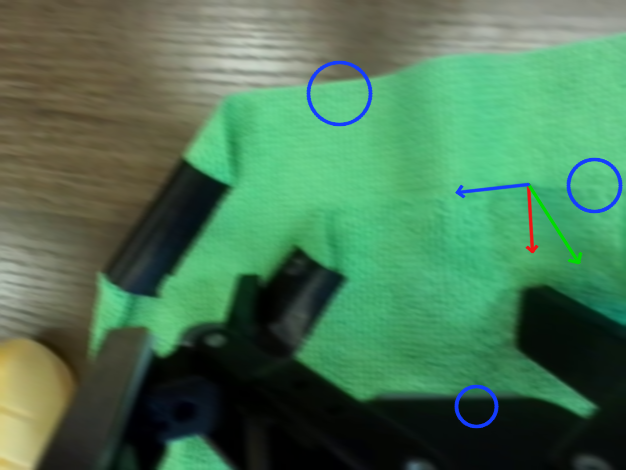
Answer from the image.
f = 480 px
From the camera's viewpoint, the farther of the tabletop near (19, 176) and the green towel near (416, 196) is the tabletop.
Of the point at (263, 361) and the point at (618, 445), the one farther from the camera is the point at (263, 361).
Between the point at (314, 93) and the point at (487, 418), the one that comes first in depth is the point at (487, 418).
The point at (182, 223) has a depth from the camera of 15.8 centimetres.
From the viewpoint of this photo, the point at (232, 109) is 16.0 centimetres away.
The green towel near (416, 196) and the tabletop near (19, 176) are 14.8 centimetres apart.
